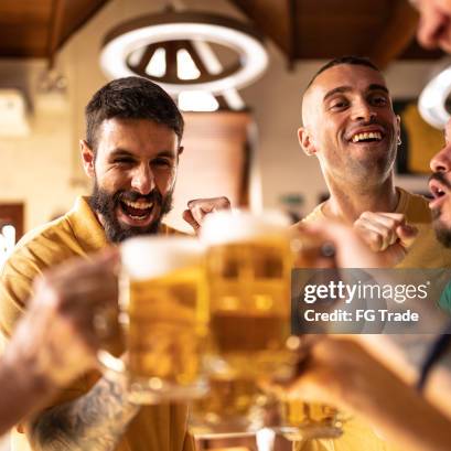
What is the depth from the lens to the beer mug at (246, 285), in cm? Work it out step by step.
Edges: (244, 210), (250, 379)
True span parallel to the image plane ≈ 15.3 cm
Span in pixels = √((250 − 244)² + (379 − 210)²) = 169 px
Focal length ≈ 700 px
Depth = focal length × true span / span in pixels = 700 × 15.3 / 169 = 63.4 cm
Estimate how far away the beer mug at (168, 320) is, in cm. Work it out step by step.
Edges: (163, 236), (163, 401)
True span parallel to the image plane ≈ 14.4 cm
Span in pixels = 401 − 236 = 165 px
Depth = focal length × true span / span in pixels = 700 × 14.4 / 165 = 61.1 cm
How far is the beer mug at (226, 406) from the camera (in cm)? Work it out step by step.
Edges: (189, 404), (263, 404)
True span parallel to the image plane ≈ 7.4 cm
Span in pixels = 263 − 189 = 74 px
Depth = focal length × true span / span in pixels = 700 × 7.4 / 74 = 70.0 cm
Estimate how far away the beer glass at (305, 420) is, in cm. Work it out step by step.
Edges: (276, 427), (342, 427)
True span parallel to the image plane ≈ 7.8 cm
Span in pixels = 342 − 276 = 66 px
Depth = focal length × true span / span in pixels = 700 × 7.8 / 66 = 82.7 cm
